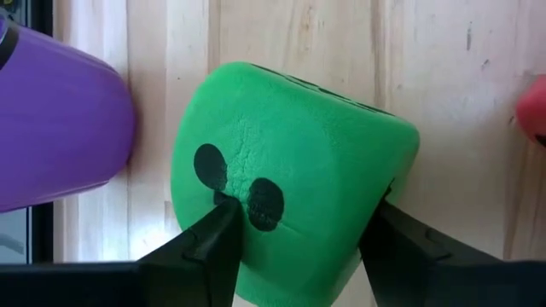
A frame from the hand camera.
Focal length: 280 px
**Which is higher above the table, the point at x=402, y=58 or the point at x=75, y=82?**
the point at x=75, y=82

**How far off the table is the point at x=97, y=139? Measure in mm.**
25 mm

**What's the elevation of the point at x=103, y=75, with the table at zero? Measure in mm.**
19 mm

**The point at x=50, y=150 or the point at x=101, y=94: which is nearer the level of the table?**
the point at x=101, y=94

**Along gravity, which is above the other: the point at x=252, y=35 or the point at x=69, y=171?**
the point at x=69, y=171

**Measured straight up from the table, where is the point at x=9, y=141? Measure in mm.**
73 mm

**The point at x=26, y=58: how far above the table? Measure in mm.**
65 mm

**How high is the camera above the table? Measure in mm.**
144 mm

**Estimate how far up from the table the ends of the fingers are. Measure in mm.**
42 mm

